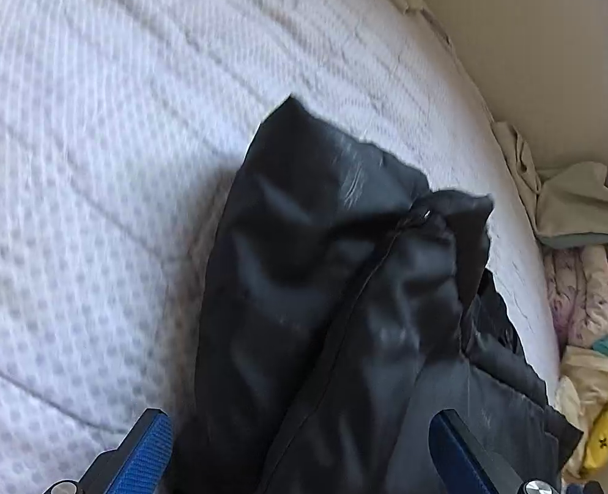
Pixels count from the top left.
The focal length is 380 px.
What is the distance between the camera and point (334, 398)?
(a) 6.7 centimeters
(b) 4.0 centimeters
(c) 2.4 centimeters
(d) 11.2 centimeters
(d)
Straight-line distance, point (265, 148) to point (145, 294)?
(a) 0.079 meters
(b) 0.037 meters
(a)
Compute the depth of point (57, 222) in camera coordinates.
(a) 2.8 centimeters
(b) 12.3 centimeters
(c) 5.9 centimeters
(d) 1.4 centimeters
(b)
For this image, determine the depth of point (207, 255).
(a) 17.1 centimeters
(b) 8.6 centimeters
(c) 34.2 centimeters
(a)
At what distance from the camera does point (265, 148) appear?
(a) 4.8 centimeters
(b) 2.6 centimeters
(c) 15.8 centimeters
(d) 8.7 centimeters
(c)
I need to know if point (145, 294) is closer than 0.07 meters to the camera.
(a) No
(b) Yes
(a)
